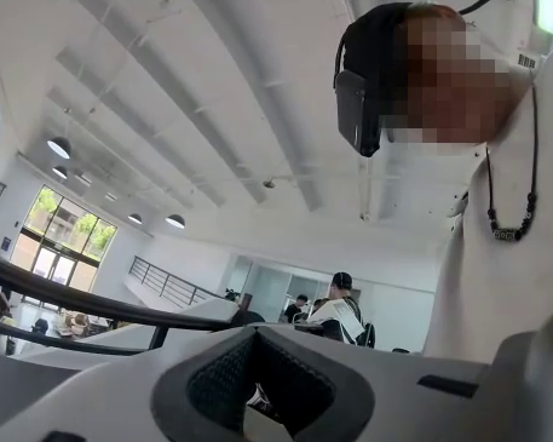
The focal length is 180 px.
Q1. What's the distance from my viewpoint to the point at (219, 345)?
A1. Maybe 7.3 cm.

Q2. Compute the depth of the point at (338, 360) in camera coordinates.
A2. 6.3 cm.

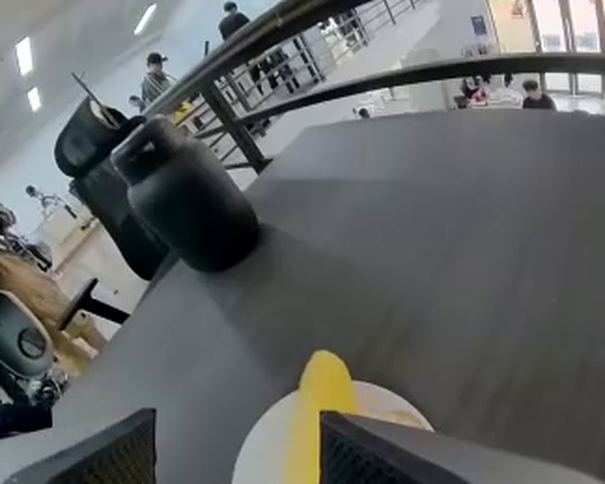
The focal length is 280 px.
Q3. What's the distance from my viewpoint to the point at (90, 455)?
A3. Maybe 4.2 cm.

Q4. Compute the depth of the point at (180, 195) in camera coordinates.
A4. 32.9 cm.

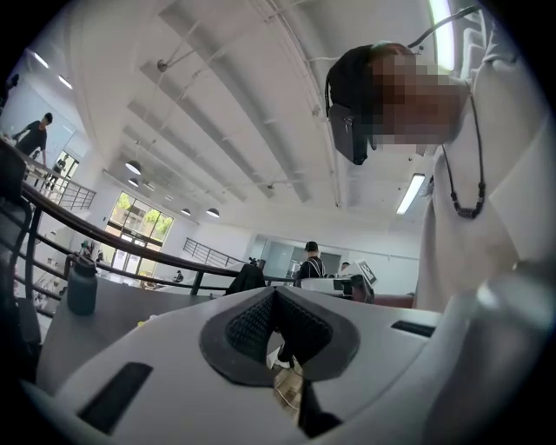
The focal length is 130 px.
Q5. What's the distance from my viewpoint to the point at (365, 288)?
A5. Maybe 22.0 cm.

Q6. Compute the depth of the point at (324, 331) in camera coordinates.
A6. 5.6 cm.

